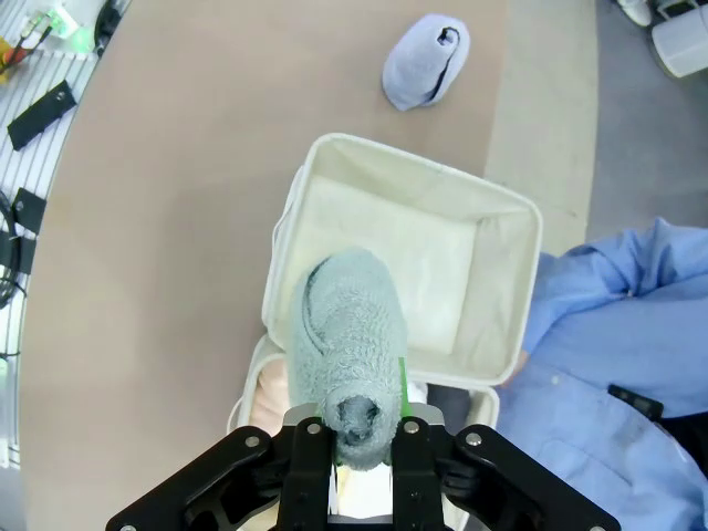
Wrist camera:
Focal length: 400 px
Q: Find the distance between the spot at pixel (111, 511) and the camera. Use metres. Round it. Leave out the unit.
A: 0.45
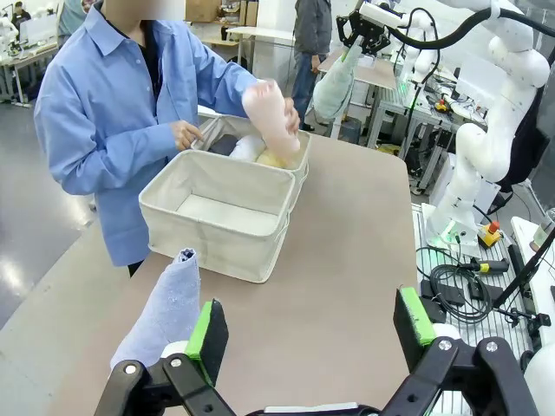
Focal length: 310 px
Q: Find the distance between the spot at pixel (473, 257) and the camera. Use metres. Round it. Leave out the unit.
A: 0.93
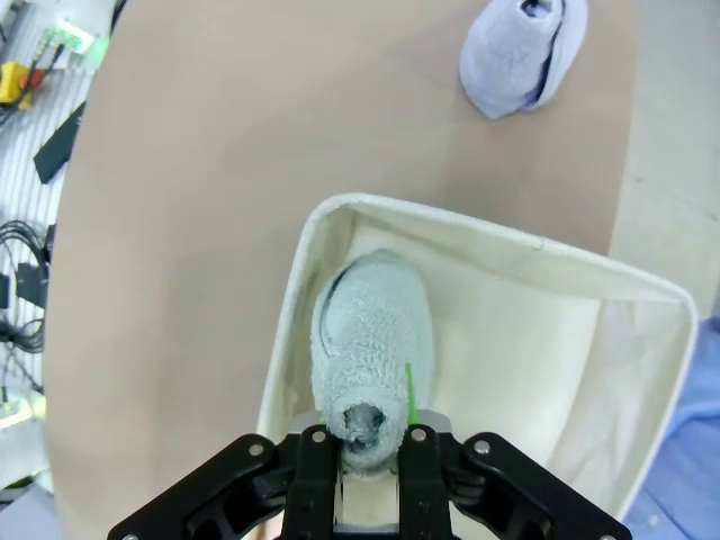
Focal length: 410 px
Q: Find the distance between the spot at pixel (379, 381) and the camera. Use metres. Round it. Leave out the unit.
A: 0.12
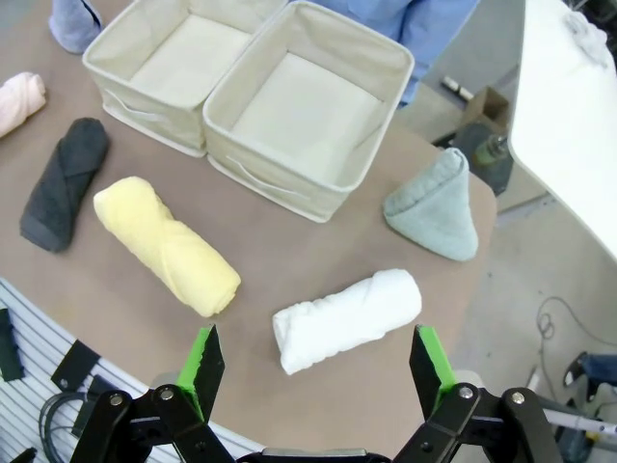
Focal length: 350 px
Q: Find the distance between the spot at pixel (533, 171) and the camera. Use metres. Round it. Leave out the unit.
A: 0.70
